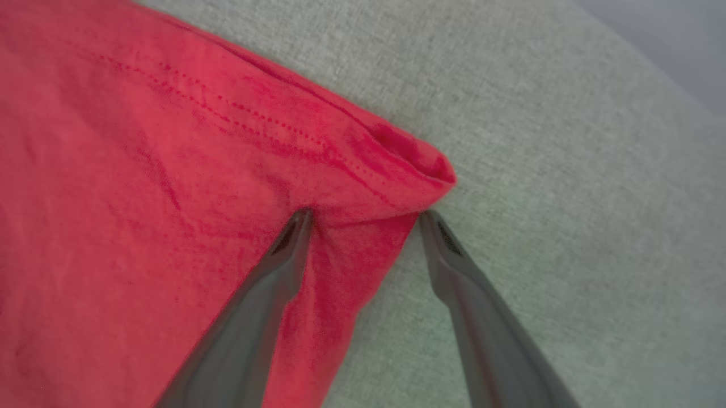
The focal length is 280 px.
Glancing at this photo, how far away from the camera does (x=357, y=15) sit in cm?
10.3

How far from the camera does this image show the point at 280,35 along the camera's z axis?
103 millimetres

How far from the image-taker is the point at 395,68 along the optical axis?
104 millimetres

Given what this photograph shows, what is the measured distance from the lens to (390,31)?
0.339 feet

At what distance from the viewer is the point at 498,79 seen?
10.5cm

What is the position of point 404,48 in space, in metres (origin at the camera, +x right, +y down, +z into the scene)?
(0.016, -0.058, 0.104)

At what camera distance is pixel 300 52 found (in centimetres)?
10.4

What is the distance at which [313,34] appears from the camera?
0.103 meters

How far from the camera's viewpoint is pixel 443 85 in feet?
0.348

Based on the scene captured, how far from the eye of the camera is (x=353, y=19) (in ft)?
0.339
